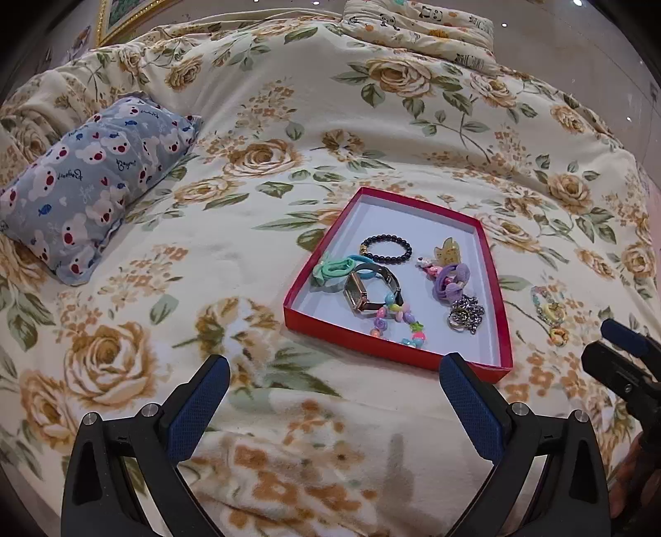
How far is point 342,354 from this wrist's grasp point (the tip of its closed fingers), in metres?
0.089

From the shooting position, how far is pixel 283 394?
0.588 ft

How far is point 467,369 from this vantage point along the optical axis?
0.091m

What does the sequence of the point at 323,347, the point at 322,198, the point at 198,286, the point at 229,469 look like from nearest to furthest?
the point at 229,469 < the point at 323,347 < the point at 198,286 < the point at 322,198

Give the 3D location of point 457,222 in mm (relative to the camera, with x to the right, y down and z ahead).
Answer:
(208, -103, 386)

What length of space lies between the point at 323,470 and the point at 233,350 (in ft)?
0.442

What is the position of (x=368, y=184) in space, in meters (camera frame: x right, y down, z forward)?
(0.067, -0.197, 0.478)

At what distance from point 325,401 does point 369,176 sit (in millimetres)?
473

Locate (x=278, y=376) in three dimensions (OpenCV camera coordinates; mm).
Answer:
(-49, 81, 207)

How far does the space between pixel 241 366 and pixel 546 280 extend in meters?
0.435

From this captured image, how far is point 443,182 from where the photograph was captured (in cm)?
49.2

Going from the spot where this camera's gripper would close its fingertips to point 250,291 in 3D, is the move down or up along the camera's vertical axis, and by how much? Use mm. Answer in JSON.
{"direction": "up", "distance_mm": 26}

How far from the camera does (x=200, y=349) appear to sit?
0.715 ft

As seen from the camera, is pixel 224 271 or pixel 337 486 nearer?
pixel 337 486

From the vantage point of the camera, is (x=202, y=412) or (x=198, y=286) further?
(x=198, y=286)

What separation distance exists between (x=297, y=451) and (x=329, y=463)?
0.023 metres

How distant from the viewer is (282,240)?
1.071 ft

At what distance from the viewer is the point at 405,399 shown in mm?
183

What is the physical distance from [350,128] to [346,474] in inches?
24.29

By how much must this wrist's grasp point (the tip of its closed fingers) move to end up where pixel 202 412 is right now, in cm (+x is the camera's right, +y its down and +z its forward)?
(-5.0, 1.4, -5.2)

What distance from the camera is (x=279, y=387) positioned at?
0.657 feet

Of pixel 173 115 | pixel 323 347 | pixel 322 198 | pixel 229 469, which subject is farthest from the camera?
pixel 173 115

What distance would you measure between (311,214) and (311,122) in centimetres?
30.3

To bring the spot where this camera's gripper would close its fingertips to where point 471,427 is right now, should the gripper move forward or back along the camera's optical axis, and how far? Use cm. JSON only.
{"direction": "back", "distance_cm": 5.7}

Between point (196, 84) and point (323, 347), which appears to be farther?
point (196, 84)

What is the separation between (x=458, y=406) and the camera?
0.286 feet

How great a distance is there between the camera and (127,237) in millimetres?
367
